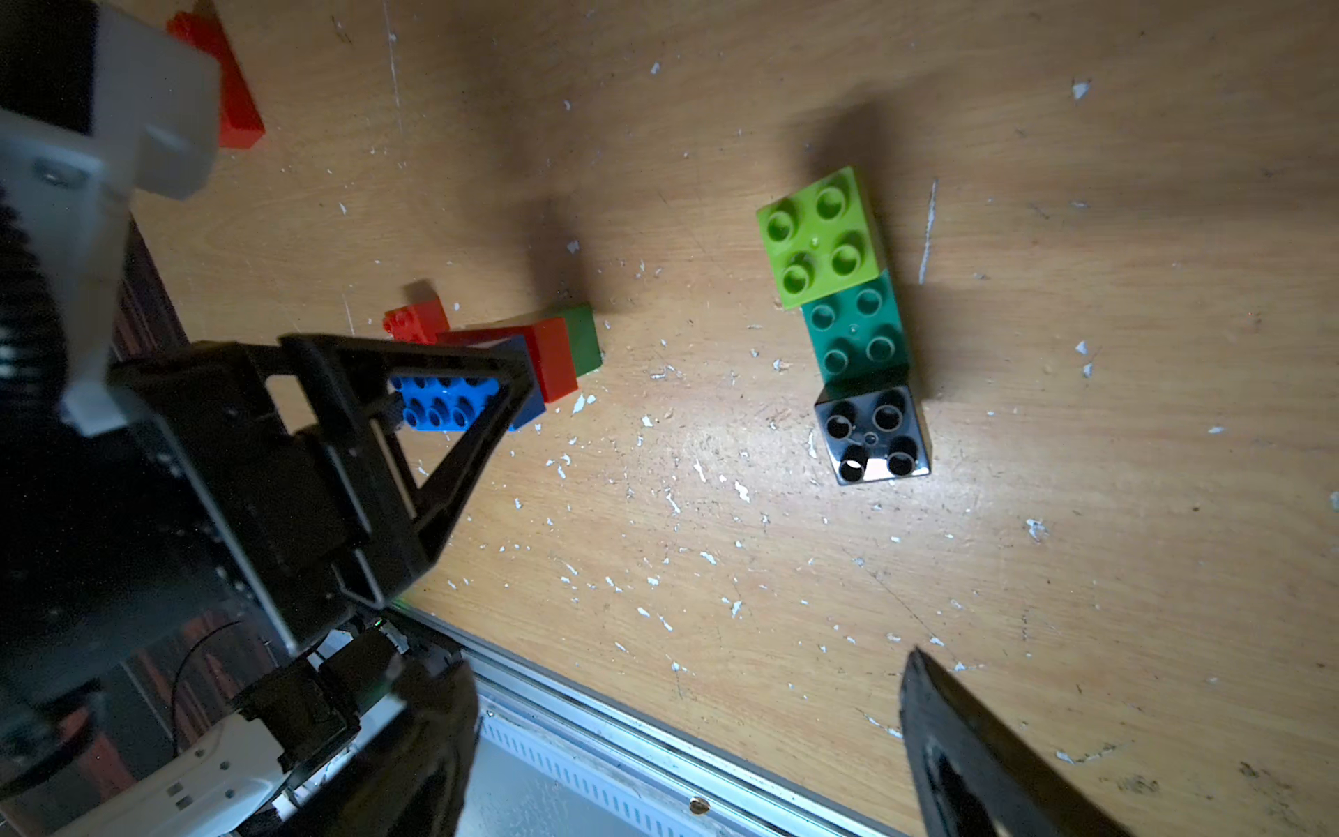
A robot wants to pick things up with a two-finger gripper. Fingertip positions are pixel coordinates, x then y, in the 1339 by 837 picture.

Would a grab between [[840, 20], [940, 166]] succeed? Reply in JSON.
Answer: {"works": false, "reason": "misses"}

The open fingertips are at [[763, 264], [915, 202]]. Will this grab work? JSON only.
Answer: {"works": true}

